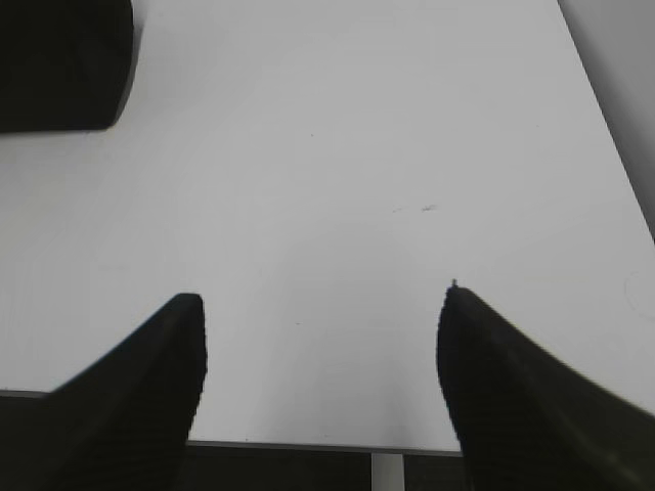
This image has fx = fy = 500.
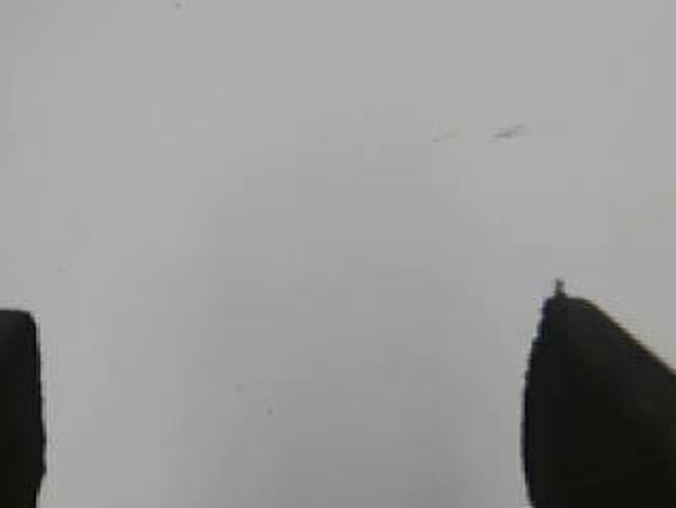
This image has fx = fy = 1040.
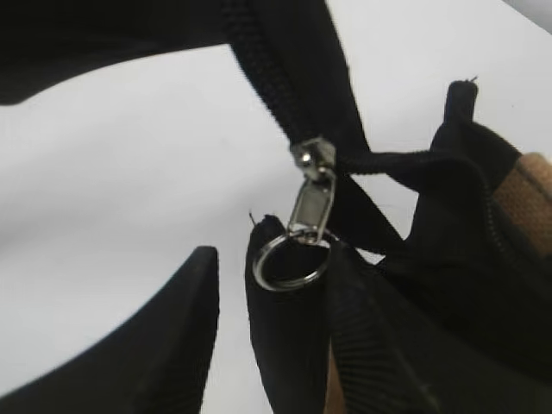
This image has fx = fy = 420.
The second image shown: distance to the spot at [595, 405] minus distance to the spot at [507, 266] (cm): -26.7
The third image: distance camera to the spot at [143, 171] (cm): 40.9
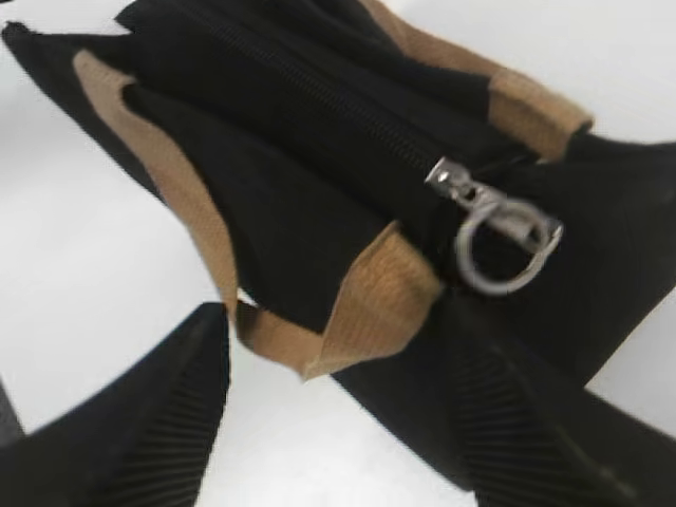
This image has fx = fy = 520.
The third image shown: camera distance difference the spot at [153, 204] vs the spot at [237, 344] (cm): 8.1
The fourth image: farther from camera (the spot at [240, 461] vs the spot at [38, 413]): spot at [38, 413]
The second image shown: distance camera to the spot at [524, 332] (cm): 35.6
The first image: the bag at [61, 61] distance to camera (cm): 38.6
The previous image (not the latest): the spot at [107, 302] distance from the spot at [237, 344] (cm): 11.7
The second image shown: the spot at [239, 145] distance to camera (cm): 38.8
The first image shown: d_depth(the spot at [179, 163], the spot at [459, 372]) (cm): 31.0
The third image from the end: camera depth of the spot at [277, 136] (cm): 39.1
